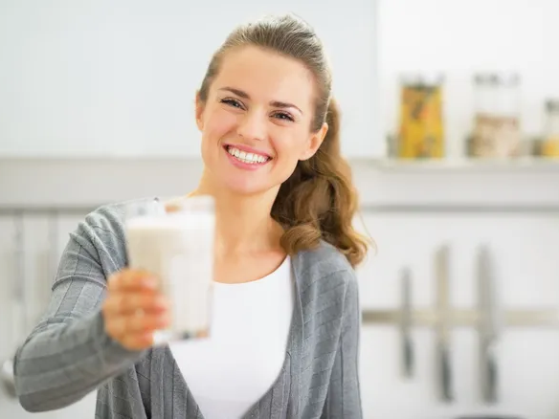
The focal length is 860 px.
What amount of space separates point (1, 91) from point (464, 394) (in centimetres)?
141

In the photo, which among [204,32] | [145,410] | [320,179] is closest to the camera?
[145,410]

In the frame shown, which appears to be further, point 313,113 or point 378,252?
point 378,252

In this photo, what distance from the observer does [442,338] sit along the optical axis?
228cm

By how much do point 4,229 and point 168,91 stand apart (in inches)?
24.6

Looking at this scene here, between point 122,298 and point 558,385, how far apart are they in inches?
71.1

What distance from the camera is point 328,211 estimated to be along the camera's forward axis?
1.58m

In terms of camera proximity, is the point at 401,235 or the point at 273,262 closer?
the point at 273,262

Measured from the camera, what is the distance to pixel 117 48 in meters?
2.01

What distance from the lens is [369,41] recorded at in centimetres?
200

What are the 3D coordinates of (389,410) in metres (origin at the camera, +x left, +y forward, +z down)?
(-0.29, 2.30, 0.54)

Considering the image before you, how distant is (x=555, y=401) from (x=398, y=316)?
0.48 metres

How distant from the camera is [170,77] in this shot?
2017 mm

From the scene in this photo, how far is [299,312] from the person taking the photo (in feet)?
4.67

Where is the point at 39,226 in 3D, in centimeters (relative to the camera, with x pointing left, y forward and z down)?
(64, 227, 4)

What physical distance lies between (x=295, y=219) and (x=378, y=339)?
2.82 feet

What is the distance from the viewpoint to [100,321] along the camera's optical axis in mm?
842

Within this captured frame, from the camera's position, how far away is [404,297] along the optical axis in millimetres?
2282

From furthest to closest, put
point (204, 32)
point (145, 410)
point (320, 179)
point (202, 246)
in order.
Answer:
point (204, 32) > point (320, 179) > point (145, 410) > point (202, 246)

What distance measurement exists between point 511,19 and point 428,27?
225mm

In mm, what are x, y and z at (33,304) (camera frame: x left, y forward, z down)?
(648, 2265, 251)

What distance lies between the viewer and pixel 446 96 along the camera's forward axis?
7.48ft

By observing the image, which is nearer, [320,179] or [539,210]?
[320,179]
